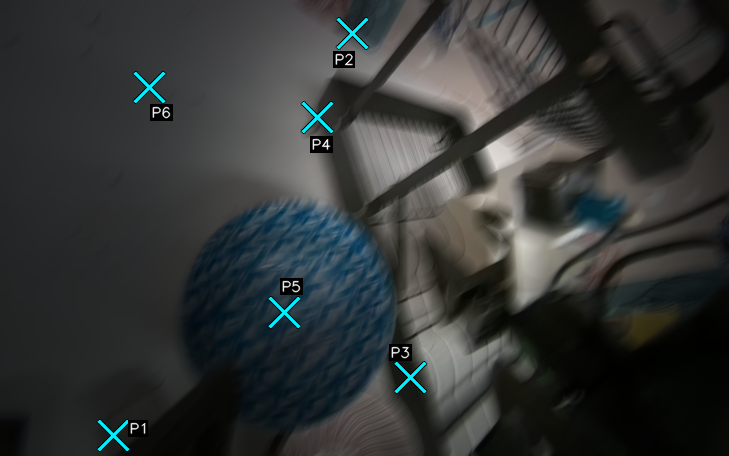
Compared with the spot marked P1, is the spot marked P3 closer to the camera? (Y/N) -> N
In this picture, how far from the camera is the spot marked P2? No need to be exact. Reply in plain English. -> From where the picture was taken, the spot marked P2 is about 50 centimetres away.
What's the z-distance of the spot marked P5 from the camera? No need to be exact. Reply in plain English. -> The distance from the camera to the spot marked P5 is 18 centimetres.
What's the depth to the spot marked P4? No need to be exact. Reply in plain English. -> The estimated depth of the spot marked P4 from the camera is 31 centimetres.
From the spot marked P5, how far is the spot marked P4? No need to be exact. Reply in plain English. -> From the spot marked P5 to the spot marked P4 it is 22 centimetres.
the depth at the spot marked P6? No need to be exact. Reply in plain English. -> The distance from the camera to the spot marked P6 comes out to 24 centimetres.
